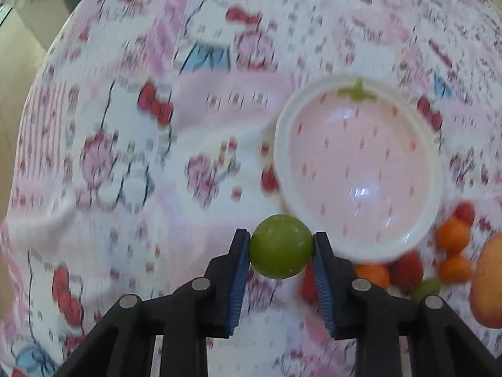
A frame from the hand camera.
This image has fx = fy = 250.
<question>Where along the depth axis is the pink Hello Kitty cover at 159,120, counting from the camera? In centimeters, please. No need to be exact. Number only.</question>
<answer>21</answer>
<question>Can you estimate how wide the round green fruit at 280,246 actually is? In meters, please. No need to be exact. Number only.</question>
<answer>0.03</answer>
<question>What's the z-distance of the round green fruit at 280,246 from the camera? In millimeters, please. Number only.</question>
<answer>112</answer>
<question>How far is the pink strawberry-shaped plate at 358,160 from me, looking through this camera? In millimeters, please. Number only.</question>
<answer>254</answer>
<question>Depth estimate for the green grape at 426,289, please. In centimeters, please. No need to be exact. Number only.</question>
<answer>20</answer>
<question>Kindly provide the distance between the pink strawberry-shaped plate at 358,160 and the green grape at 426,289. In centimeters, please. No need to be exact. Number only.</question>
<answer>16</answer>
